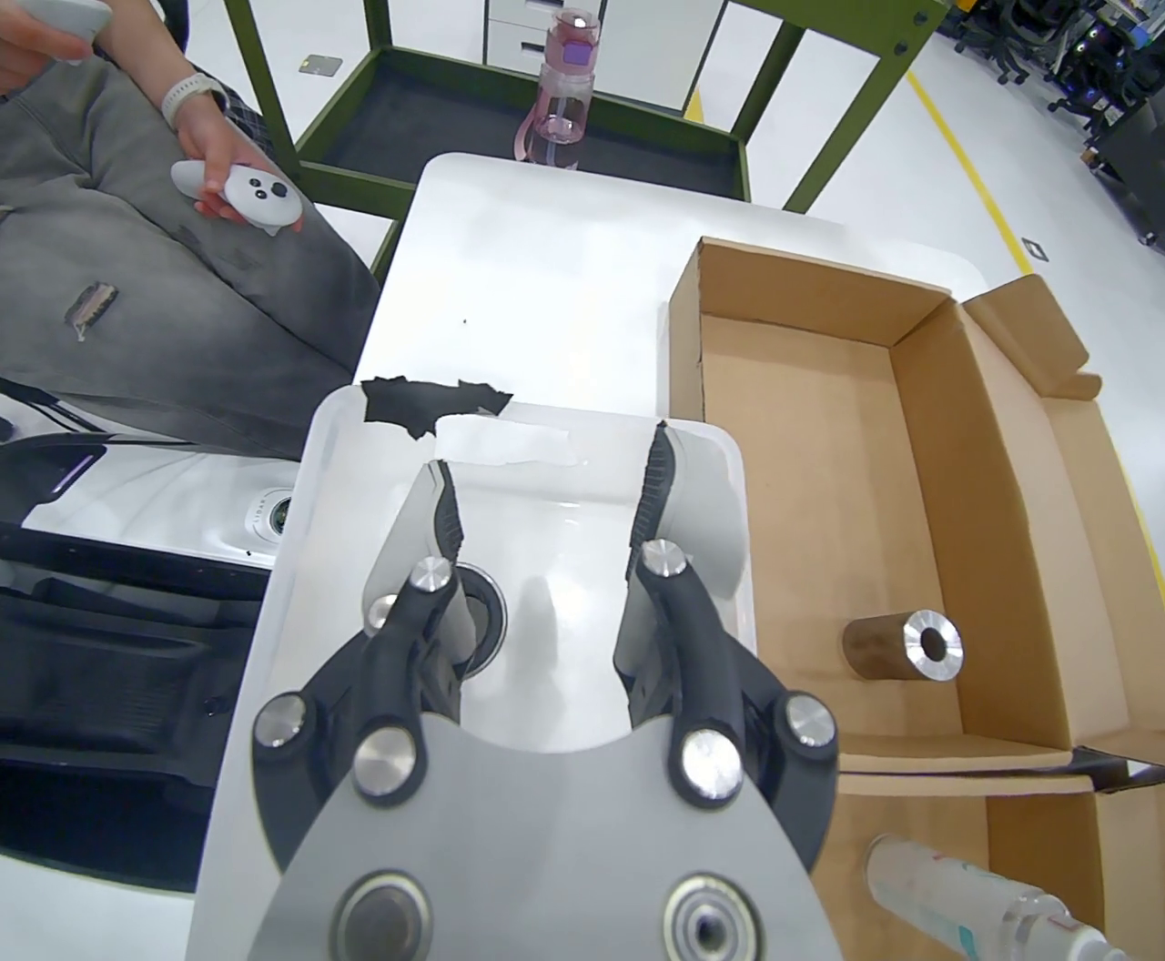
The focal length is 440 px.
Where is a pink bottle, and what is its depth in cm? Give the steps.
Pixel: (552, 131)
Edge pixels: (539, 83), (592, 94)
Apparent size = √((592 − 539)² + (94 − 83)²) = 54 px
True size ≈ 7.3 cm
Depth = focal length × true size / apparent size = 440 × 7.3 / 54 = 59.5 cm
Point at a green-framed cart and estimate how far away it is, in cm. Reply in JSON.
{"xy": [406, 108], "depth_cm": 71.1}
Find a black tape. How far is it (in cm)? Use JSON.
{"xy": [414, 405], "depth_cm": 20.5}
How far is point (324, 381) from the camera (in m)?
0.55
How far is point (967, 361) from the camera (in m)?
0.30
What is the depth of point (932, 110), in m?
1.98
